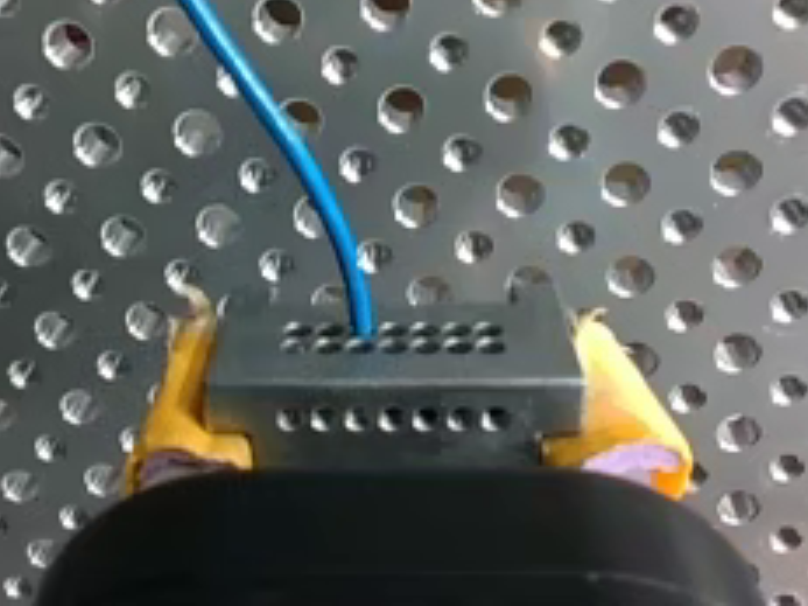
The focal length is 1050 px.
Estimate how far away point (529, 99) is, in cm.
19.7
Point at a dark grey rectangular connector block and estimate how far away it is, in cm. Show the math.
Position in the image: (438, 394)
Edge pixels: (206, 388), (577, 375)
Span in the image = √((577 - 206)² + (388 - 375)²) = 371 px
True span ≈ 4.3 cm
Distance = focal length · true span / span in the image = 1050 · 4.3 / 371 = 12.2 cm
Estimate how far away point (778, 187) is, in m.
0.199
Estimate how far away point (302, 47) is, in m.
0.194
